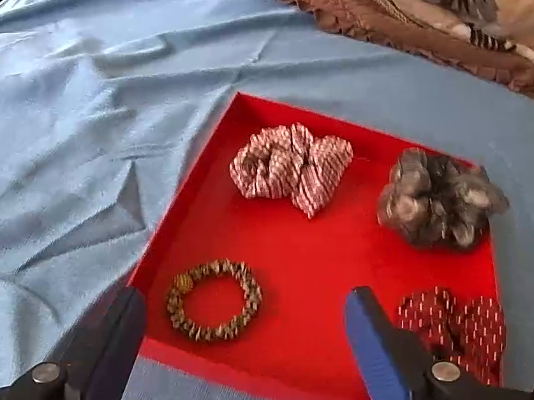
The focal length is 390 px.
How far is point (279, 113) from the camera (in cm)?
34.4
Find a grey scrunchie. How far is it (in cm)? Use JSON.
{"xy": [439, 198], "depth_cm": 27.4}
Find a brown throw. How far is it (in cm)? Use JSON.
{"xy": [346, 0], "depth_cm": 51.8}
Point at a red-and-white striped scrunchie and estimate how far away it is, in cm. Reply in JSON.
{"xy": [292, 168], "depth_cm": 29.5}
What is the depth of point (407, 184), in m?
0.28
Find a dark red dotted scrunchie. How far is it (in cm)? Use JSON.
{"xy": [458, 329], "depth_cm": 21.6}
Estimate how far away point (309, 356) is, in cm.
22.6
